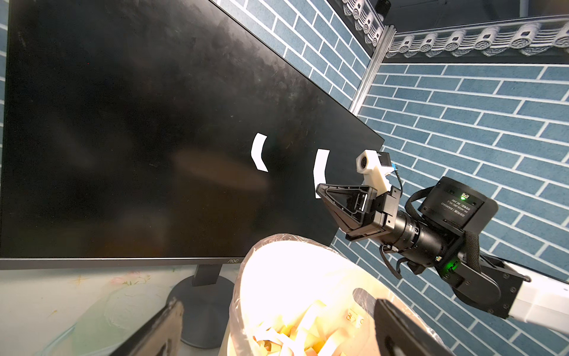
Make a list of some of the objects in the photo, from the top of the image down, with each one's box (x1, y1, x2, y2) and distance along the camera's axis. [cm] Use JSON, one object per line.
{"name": "black computer monitor", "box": [0, 0, 383, 268], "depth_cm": 24.8}
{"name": "white paper strip", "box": [251, 133, 268, 172], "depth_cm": 33.4}
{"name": "clear plastic bag", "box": [229, 234, 444, 356], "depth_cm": 31.2}

